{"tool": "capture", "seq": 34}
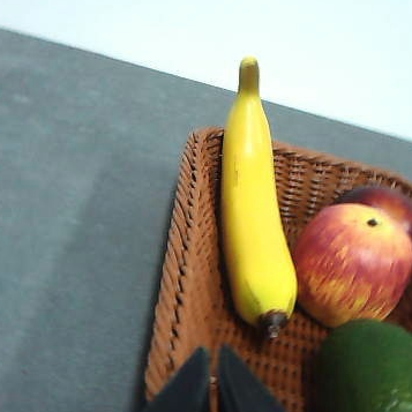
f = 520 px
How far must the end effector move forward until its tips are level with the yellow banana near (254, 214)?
Approx. 20.6 cm
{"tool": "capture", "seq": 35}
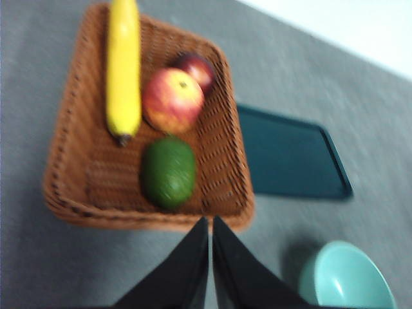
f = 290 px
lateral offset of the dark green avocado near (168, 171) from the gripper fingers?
Left: 4.2 cm
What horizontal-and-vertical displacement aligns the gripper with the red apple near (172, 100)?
Left: 4.4 cm, up: 1.4 cm
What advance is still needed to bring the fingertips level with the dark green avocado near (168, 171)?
Approx. 15.5 cm
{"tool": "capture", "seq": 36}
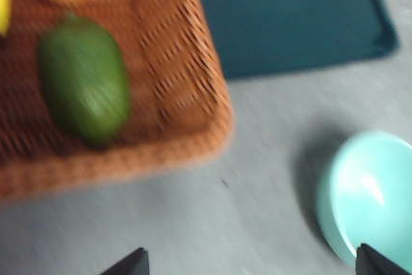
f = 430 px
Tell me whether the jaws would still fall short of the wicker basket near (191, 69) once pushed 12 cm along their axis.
Yes
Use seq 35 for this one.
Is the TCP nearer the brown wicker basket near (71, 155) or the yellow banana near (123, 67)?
The brown wicker basket
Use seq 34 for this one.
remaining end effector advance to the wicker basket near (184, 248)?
Approx. 13.9 cm
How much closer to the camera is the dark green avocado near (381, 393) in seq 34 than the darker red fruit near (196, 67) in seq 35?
14.3 cm
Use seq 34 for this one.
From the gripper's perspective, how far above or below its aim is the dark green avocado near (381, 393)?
Down: 7.0 cm
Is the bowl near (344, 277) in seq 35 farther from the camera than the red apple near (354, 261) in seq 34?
Yes
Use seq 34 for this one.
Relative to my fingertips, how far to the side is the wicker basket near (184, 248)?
Left: 1.6 cm
